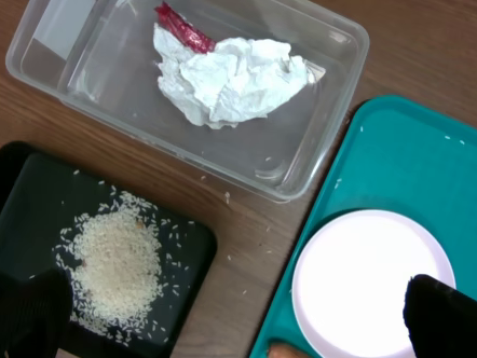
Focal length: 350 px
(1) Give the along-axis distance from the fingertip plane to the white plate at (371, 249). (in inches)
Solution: Around 10.2 in
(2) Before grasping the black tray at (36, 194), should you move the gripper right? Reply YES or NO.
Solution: NO
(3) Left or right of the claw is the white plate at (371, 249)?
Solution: Right
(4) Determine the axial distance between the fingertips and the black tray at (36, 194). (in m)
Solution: Around 0.292 m
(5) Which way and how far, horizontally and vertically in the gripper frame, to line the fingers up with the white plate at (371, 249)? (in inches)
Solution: 6.2 in right and 7.9 in down
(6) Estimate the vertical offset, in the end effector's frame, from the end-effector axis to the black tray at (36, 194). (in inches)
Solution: 5.8 in down
